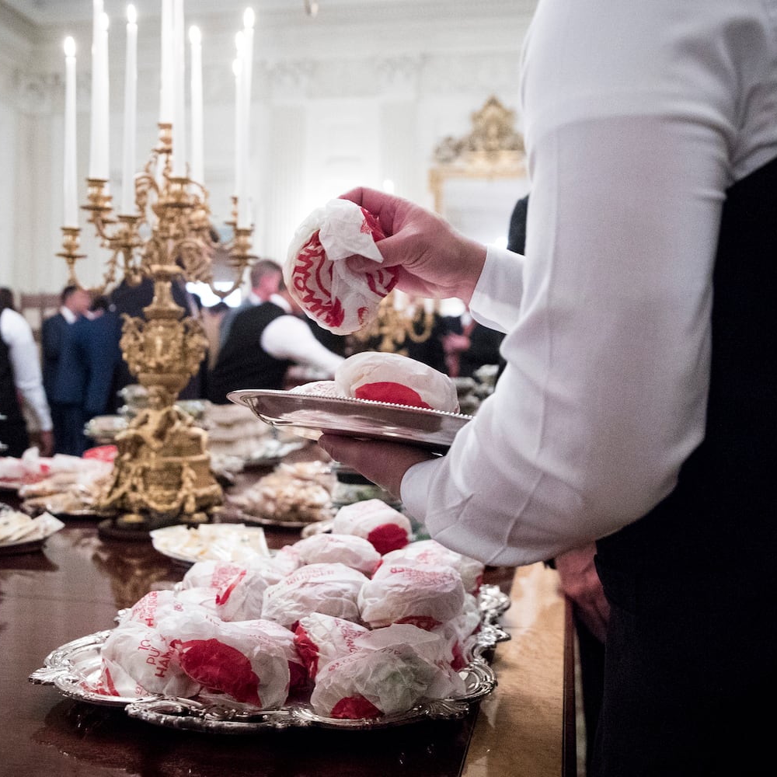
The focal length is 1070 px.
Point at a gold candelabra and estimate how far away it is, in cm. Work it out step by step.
Position in the image: (161, 336)
Opposite edges: (161, 123), (161, 524)
Size in pixels = 524 - 123 = 401 px
Real size ~ 76.4 cm
Depth = focal length * real size / size in pixels = 1070 * 76.4 / 401 = 203.9 cm
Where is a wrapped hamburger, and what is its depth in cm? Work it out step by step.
Position in the image: (385, 675)
Opposite edges: (310, 697), (445, 661)
Size in pixels = sqrt((445 - 310)**2 + (697 - 661)**2) = 140 px
Real size ~ 13.3 cm
Depth = focal length * real size / size in pixels = 1070 * 13.3 / 140 = 101.7 cm
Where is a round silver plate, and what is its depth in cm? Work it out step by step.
Position in the image: (221, 718)
Opposite edges: (31, 681), (495, 676)
Size in pixels = sqrt((495 - 31)**2 + (681 - 676)**2) = 464 px
Real size ~ 45.1 cm
Depth = focal length * real size / size in pixels = 1070 * 45.1 / 464 = 104.0 cm
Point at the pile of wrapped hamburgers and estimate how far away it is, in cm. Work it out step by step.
Position in the image: (308, 624)
Opposite edges: (104, 654), (477, 601)
Size in pixels = sqrt((477 - 104)**2 + (654 - 601)**2) = 377 px
Real size ~ 37.8 cm
Depth = focal length * real size / size in pixels = 1070 * 37.8 / 377 = 107.3 cm
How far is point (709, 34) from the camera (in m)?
0.764
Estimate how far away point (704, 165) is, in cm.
77.5
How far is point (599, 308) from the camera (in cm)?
77.8
